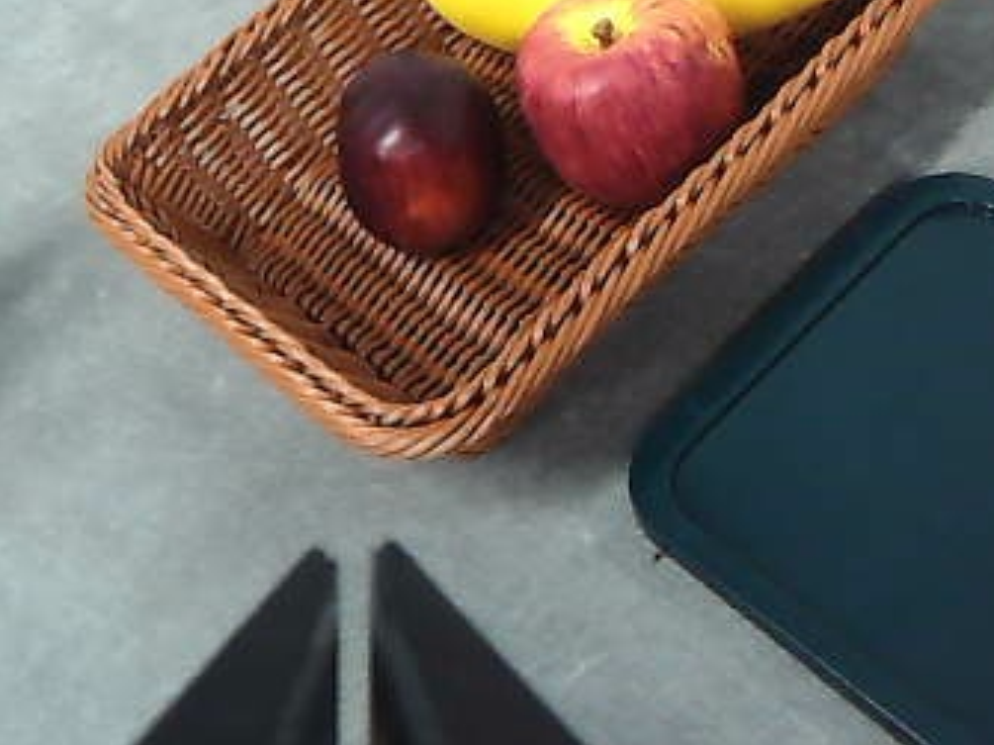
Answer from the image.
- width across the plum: 5.3 centimeters
